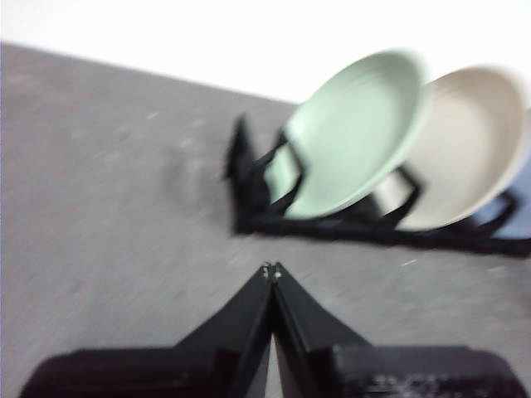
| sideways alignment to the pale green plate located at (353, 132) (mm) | 88 to the right |
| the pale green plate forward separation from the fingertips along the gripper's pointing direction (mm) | 294 |
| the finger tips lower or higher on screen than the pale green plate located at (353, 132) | lower |
